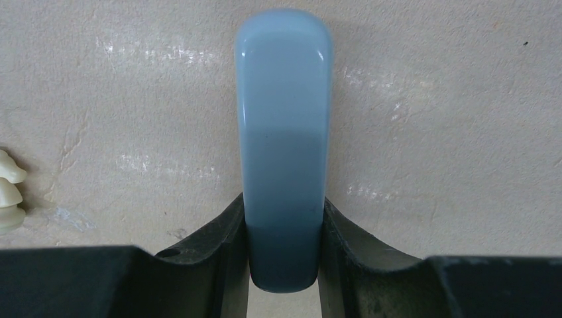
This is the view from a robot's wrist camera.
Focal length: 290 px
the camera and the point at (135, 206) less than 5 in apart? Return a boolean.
false
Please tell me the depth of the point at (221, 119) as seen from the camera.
approx. 5.6 in
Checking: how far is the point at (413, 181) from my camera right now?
approx. 5.9 in
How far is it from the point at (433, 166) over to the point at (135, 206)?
approx. 6.4 in
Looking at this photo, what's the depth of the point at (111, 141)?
approx. 5.8 in
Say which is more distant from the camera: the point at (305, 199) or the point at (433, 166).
the point at (433, 166)
